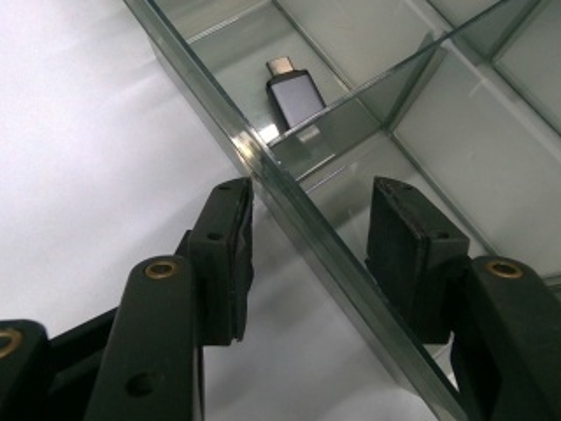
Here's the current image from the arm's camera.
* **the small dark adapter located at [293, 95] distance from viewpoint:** 4.5 in.
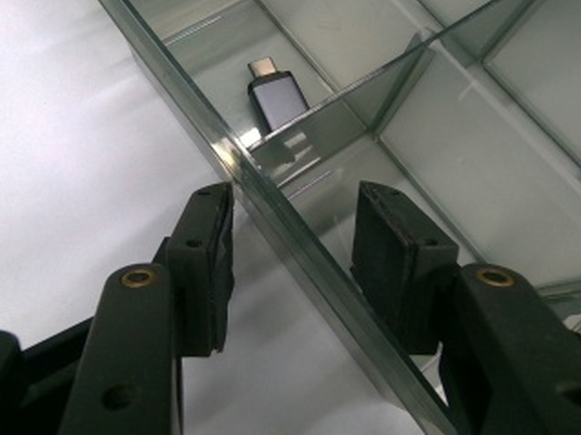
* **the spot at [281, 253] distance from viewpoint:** 4.2 in.
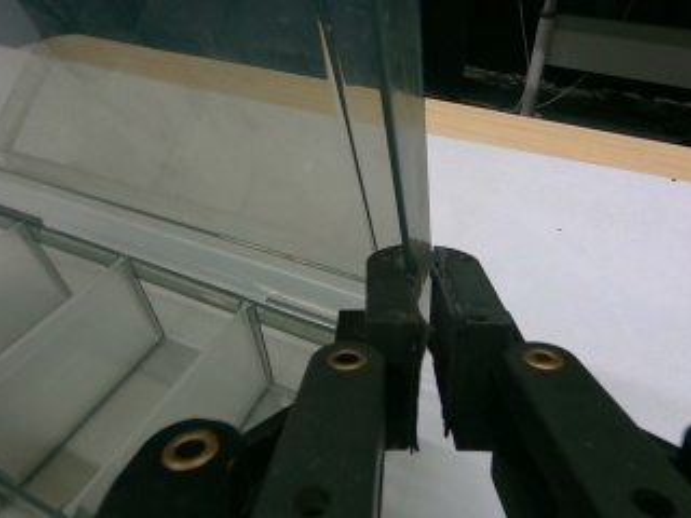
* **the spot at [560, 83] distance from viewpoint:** 65.5 in.
